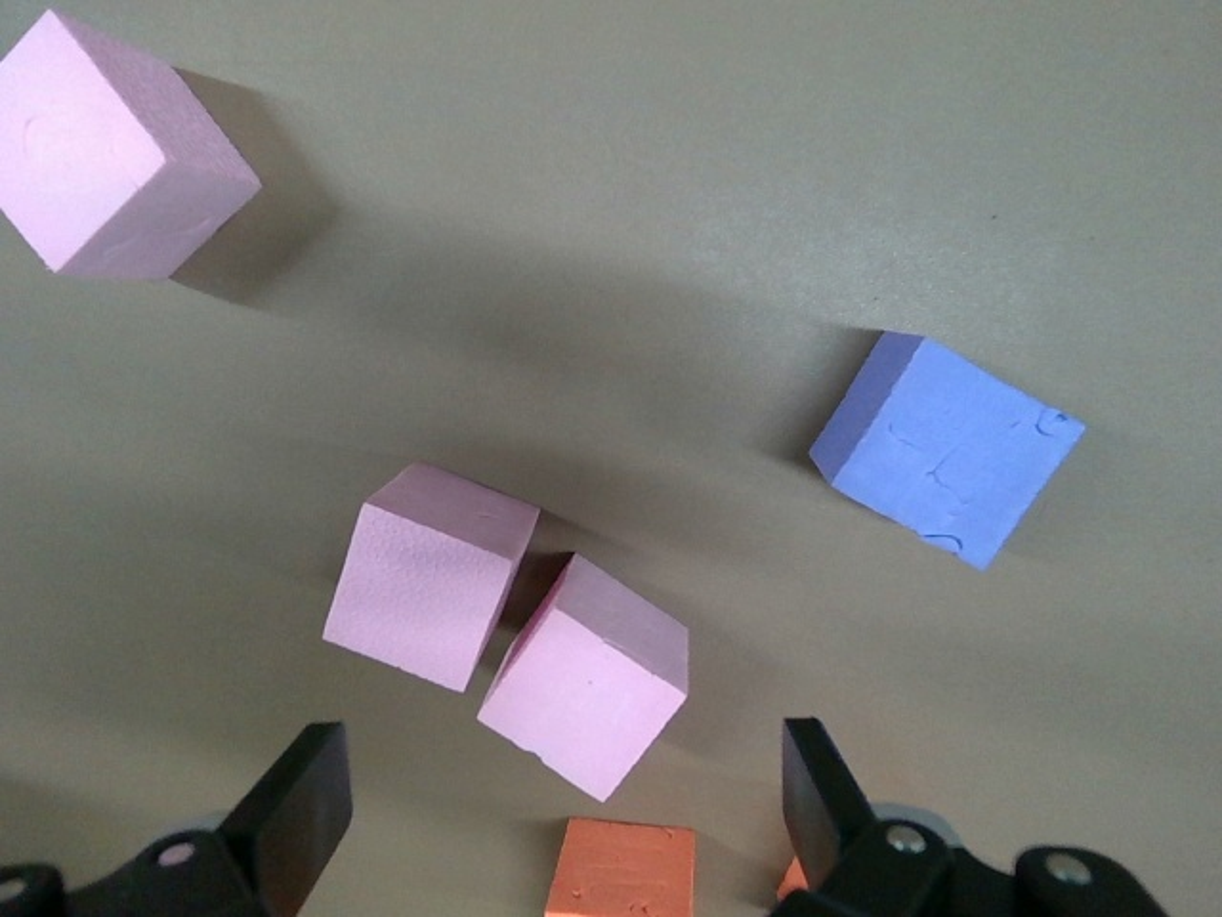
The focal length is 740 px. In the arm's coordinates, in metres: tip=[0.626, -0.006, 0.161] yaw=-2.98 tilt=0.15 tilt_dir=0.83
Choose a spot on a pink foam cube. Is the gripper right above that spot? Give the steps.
Pink foam cube: at (592, 679)
Spot straight below the gripper: (632, 518)
Gap right in the picture ≈ -0.010 m
Gap up in the picture ≈ -0.047 m
Picture right, in the arm's axes = (cos(yaw), sin(yaw)) = (cos(-2.98), sin(-2.98)) = (-0.987, -0.161)
Picture up, in the arm's axes = (-sin(yaw), cos(yaw)) = (0.161, -0.987)
Move = gap right × picture right + gap up × picture up = -0.010 × (-0.987, -0.161) + (-0.047) × (0.161, -0.987) = (0.002, 0.048) m
Goal = tip + move = (0.626, -0.006) + (0.002, 0.048) = (0.628, 0.042) m
Length of the move = √(0.002² + 0.048²) = 0.048 m
Lined up (within 0.02 m)? 0.048 ≥ 0.02, so no
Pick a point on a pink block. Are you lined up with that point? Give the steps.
Pink block: at (440, 539)
Spot straight below the gripper: (632, 518)
Gap right in the picture ≈ -0.064 m
Gap up in the picture ≈ 0.008 m (measured in the arm's xy plane; from this camera angle, the point appears below the landing spot)
Picture right, in the arm's axes = (cos(yaw), sin(yaw)) = (cos(-2.98), sin(-2.98)) = (-0.987, -0.161)
Picture up, in the arm's axes = (-sin(yaw), cos(yaw)) = (0.161, -0.987)
Move = gap right × picture right + gap up × picture up = -0.064 × (-0.987, -0.161) + 0.008 × (0.161, -0.987) = (0.064, 0.002) m
Goal = tip + move = (0.626, -0.006) + (0.064, 0.002) = (0.690, -0.004) m
Length of the move = √(0.064² + 0.002²) = 0.064 m
Lined up (within 0.02 m)? 0.064 ≥ 0.02, so no
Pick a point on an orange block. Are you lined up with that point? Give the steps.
Orange block: at (617, 870)
Spot straight below the gripper: (632, 518)
Gap right in the picture ≈ -0.004 m
Gap up in the picture ≈ -0.157 m
Picture right, in the arm's axes = (cos(yaw), sin(yaw)) = (cos(-2.98), sin(-2.98)) = (-0.987, -0.161)
Picture up, in the arm's axes = (-sin(yaw), cos(yaw)) = (0.161, -0.987)
Move = gap right × picture right + gap up × picture up = -0.004 × (-0.987, -0.161) + (-0.157) × (0.161, -0.987) = (-0.021, 0.156) m
Goal = tip + move = (0.626, -0.006) + (-0.021, 0.156) = (0.605, 0.150) m
Length of the move = √((-0.021)² + 0.156²) = 0.157 m
Lined up (within 0.02 m)? 0.157 ≥ 0.02, so no
